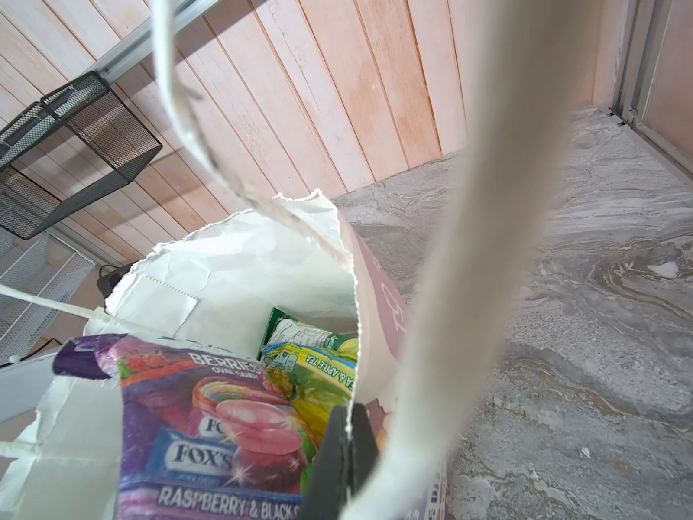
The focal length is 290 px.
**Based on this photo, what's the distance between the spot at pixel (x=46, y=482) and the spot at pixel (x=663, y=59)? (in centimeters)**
73.2

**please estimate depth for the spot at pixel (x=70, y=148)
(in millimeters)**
581

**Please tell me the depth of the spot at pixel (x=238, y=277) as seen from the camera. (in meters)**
0.241

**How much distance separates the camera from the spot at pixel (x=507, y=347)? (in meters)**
0.319

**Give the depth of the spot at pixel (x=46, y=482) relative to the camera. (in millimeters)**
169

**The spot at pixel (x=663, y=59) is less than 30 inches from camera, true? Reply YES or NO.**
YES

